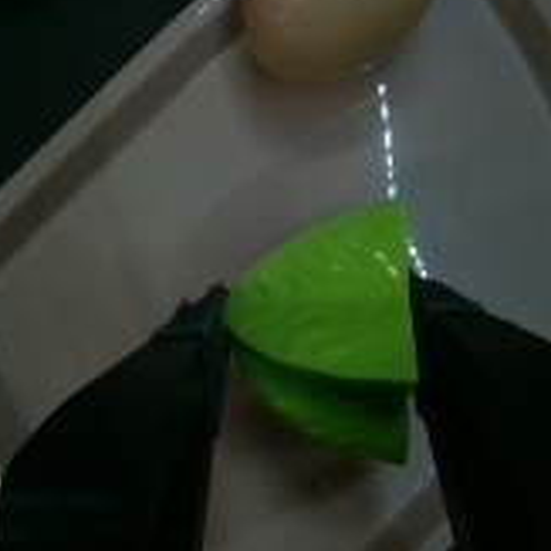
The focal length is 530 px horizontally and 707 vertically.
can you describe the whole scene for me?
it's a dim view looking down at a pale, shiny tray with a raised rim. two black gripper fingers are closed around a bright green object with a ridge and a flat side. a smooth, cream-coloured rounded object sits at the top edge, and the area beyond the tray is very dark.

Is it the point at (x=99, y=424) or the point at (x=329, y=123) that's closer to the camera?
The point at (x=99, y=424).

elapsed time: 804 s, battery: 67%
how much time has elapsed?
804 s

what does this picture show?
a dark gripper is holding a bright green, wedge-like object over a pale tray, with a rounded cream-coloured thing near the top.

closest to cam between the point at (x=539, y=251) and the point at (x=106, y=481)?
The point at (x=106, y=481) is the nearer one.

